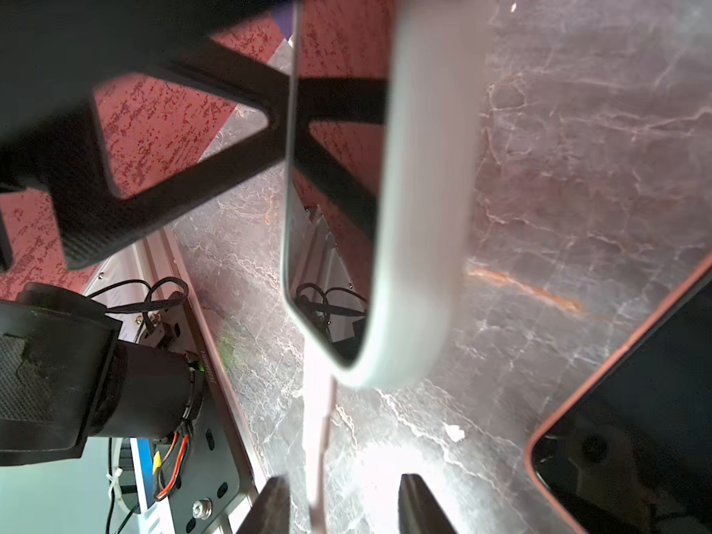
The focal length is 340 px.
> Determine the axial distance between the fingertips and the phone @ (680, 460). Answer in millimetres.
The phone @ (680, 460) is 21mm ahead.
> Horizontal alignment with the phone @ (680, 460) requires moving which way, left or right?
Right, I think.
